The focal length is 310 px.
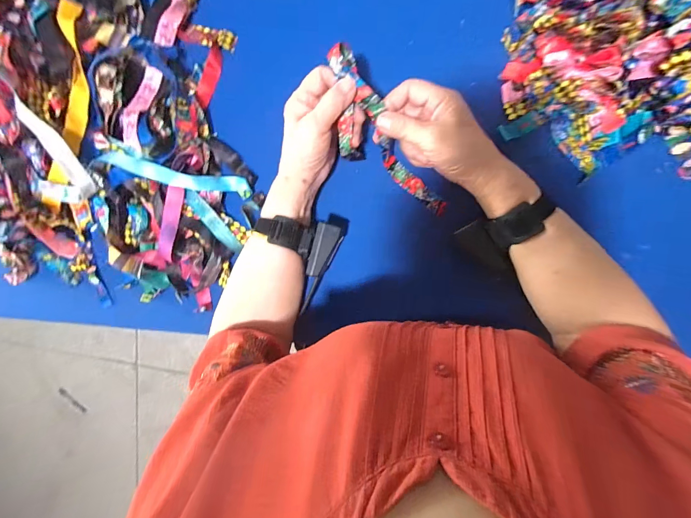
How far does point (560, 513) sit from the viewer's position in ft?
0.554

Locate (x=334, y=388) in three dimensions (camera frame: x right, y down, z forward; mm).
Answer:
(-8, 101, 243)

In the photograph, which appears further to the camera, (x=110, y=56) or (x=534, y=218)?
(x=110, y=56)

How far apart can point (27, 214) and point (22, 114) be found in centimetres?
15.2

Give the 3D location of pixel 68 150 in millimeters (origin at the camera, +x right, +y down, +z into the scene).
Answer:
(-362, -141, 407)

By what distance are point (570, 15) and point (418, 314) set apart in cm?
38.0

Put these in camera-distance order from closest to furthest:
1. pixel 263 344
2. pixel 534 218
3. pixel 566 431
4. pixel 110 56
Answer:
pixel 566 431, pixel 534 218, pixel 263 344, pixel 110 56

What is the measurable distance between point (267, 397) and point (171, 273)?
0.296 m

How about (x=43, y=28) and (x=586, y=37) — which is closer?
(x=586, y=37)

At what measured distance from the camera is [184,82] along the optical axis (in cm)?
44.0

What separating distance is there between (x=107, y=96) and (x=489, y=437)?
0.554 meters

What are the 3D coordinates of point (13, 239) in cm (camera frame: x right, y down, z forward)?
(-54.2, -3.3, 51.0)

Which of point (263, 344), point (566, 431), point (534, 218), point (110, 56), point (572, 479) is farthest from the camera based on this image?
point (110, 56)

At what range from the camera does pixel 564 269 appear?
32.7 centimetres

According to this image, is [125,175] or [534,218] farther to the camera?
[125,175]

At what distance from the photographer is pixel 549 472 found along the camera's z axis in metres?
0.184

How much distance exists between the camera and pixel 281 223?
368mm

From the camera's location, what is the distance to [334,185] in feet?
1.359

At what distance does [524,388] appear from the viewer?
0.226 meters

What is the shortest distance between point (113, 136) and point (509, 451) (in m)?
0.538

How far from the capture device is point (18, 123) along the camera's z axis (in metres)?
0.389

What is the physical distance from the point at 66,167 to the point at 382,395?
0.474m

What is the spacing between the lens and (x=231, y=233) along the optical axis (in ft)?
1.462
